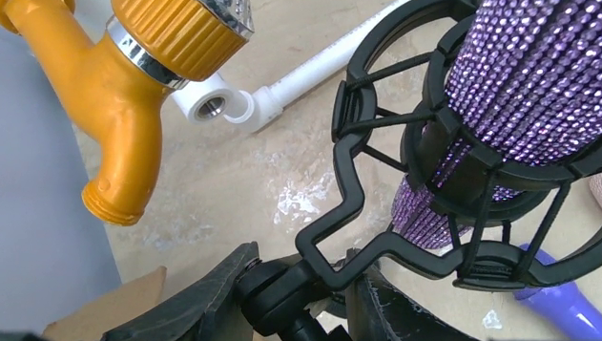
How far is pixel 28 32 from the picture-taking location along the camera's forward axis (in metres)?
0.151

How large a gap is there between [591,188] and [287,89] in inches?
11.63

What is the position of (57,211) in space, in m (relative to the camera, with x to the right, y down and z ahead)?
(-0.272, 0.046, 0.473)

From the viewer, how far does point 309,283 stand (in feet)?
0.350

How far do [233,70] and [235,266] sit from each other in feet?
1.267

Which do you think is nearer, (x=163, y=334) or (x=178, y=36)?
(x=163, y=334)

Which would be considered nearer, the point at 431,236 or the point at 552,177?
the point at 552,177

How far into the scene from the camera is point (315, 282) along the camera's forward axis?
108 millimetres

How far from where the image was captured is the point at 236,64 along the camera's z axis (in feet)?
1.550

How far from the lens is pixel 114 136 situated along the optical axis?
0.137m

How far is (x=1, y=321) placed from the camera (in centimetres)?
35.8

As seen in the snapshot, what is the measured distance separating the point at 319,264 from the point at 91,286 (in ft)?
1.443

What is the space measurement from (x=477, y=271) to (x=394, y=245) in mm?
25

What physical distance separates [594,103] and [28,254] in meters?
0.478

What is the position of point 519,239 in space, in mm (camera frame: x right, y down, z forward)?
(202, 63, 365)

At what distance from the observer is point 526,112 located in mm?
90

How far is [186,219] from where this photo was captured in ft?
1.491

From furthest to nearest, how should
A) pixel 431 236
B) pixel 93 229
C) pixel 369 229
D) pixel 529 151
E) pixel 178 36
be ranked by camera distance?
1. pixel 93 229
2. pixel 369 229
3. pixel 431 236
4. pixel 178 36
5. pixel 529 151

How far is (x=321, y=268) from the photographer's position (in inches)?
4.20

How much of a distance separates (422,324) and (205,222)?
393 millimetres

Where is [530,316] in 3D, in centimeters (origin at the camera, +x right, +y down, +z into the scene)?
(20.7, 13.1, 35.3)

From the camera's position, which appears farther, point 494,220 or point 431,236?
point 431,236

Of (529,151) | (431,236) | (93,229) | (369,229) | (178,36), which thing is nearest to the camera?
(529,151)
